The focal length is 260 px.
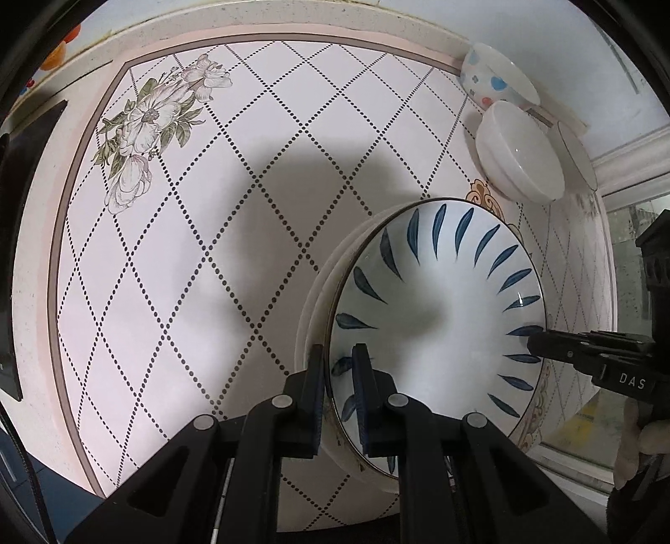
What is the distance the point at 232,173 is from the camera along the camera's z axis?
0.193 metres

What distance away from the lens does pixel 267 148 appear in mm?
201

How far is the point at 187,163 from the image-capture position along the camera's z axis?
18.4 cm

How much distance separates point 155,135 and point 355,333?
0.854 feet

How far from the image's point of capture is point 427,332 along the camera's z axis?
0.201m

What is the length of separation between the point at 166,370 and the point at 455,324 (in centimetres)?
24.9

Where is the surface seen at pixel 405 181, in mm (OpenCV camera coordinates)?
(66, -96, 228)

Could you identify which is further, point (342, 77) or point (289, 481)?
point (342, 77)

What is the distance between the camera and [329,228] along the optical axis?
0.680 feet

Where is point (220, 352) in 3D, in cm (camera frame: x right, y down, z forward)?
(-9.0, 5.4, 18.3)

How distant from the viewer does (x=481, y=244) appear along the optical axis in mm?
192

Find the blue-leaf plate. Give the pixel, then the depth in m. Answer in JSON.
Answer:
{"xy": [436, 318], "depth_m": 0.203}

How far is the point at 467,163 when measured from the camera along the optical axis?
250 millimetres

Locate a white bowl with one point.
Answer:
[519, 157]

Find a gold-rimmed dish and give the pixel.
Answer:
(576, 153)

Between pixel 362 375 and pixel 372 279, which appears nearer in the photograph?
pixel 362 375

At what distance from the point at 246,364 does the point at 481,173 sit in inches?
12.44

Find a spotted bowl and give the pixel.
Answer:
(494, 80)

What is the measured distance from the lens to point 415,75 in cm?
25.0

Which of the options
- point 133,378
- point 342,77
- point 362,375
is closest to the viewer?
point 362,375

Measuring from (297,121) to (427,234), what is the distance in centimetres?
16.0
